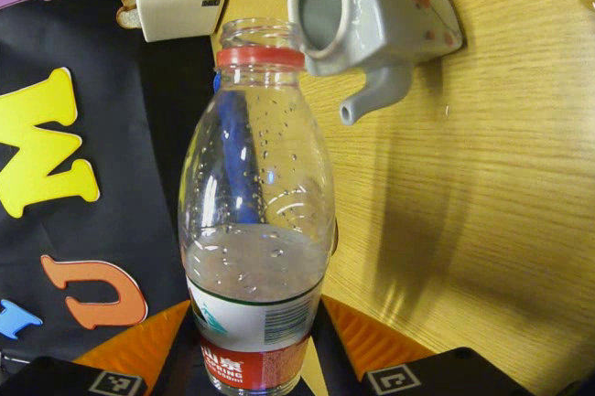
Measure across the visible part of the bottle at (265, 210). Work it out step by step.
True size ≈ 5.1 cm
Edge pixels: (178, 210), (333, 210)
Apparent size = 333 - 178 = 155 px
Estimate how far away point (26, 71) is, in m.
0.495
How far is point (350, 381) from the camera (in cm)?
6.5
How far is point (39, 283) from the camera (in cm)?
60.7
